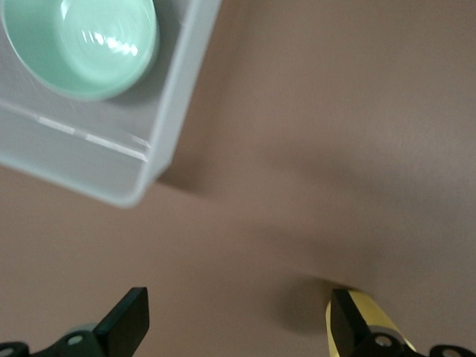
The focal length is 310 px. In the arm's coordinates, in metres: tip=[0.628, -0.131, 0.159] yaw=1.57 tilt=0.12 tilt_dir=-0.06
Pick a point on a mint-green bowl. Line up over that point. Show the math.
Mint-green bowl: pixel (88, 45)
Going straight down, the gripper lands at: (250, 216)
Offset right in the image ≈ -0.146 m
Offset up in the image ≈ 0.169 m
Image right, in the arm's axes = (cos(yaw), sin(yaw)) = (cos(1.57), sin(1.57)) = (0.001, 1.000)
Image up, in the arm's axes = (-sin(yaw), cos(yaw)) = (-1.000, 0.001)
Move = offset right × image right + offset up × image up = -0.146 × (0.001, 1.000) + 0.169 × (-1.000, 0.001) = (-0.169, -0.146) m
Goal = tip + move = (0.628, -0.131) + (-0.169, -0.146) = (0.459, -0.277) m
Length of the move = √((-0.169)² + (-0.146)²) = 0.223 m
Already lined up (within 0.02 m)? 0.223 ≥ 0.02, so no
